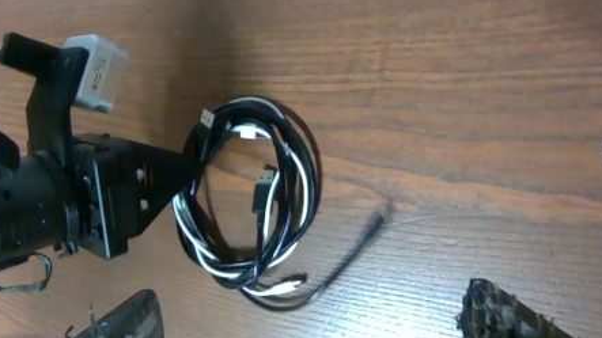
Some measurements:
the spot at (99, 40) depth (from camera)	266 millimetres
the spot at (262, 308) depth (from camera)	344 millimetres
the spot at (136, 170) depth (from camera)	281 millimetres
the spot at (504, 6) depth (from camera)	265 millimetres
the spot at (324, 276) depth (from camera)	319 millimetres
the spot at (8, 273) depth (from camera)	505 millimetres
